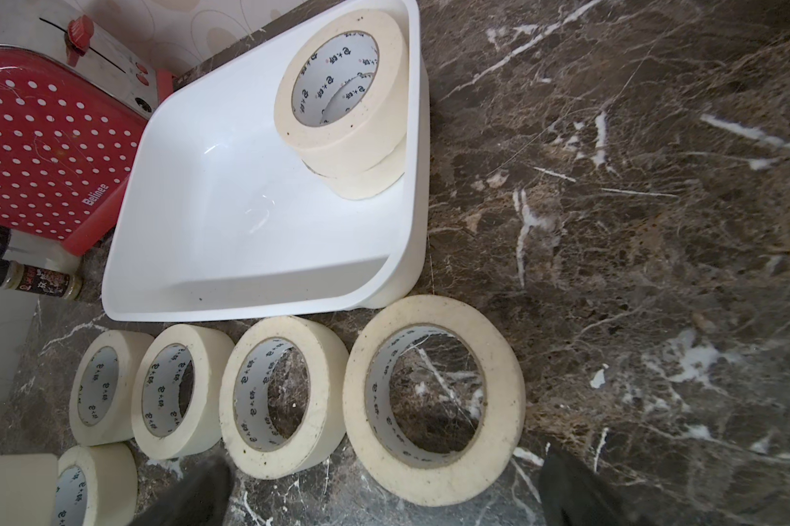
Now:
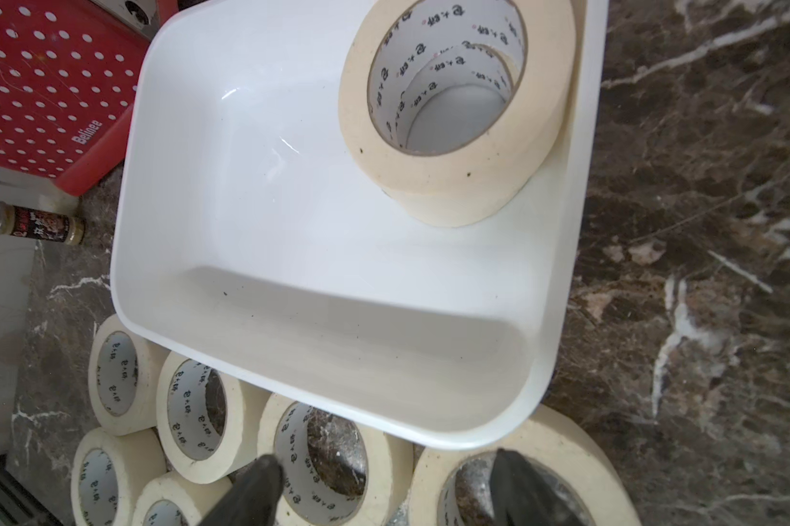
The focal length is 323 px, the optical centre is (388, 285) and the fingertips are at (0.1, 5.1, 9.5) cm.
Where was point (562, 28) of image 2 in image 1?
[395, 39]
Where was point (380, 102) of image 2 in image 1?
[303, 110]
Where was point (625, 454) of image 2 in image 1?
[509, 323]
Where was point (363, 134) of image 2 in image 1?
[289, 124]
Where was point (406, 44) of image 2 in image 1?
[318, 76]
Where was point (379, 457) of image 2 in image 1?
[318, 368]
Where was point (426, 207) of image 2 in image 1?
[335, 163]
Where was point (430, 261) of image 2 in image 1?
[356, 226]
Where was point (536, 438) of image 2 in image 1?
[428, 307]
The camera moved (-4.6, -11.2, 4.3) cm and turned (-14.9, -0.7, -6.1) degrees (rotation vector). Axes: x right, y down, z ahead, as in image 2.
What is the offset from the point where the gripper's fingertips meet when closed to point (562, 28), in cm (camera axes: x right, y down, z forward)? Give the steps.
In image 1: (395, 39)
Lens distortion: small, but non-square pixels can throw off triangulation
Depth ≈ 13.6 cm
Right of the camera ≈ 7.3 cm
Down from the camera ≈ -10.1 cm
Offset = (right, down, depth) - fingertips = (7.3, -10.1, 13.6) - (0.1, 5.1, 9.5) = (7.2, -15.2, 4.1) cm
Would the fingertips close on that exact spot? no
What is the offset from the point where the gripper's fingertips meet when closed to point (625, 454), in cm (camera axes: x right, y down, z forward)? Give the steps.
In image 1: (509, 323)
Lens distortion: small
Corrected for the turn = (509, 323) rotated by (14.9, 0.7, 6.1) degrees = (513, 252)
Parallax in y = 252 - 454 = -202 px
Pixels from centre = 252 - 285 = -33 px
Depth = (focal length * move down - pixels from centre * move ahead) / parallax = (323 * (-11.2) - (-33) * 4.3) / (-202) = (-3617.6 - (-141.9)) / (-202) = -3475.7 / (-202) = 17.2 cm
Right of the camera ≈ 12.7 cm
Down from the camera ≈ 8.4 cm
Offset = (right, down, depth) - fingertips = (12.7, 8.4, 17.2) - (0.1, 5.1, 9.5) = (12.6, 3.3, 7.7) cm
Would the fingertips close on that exact spot? no
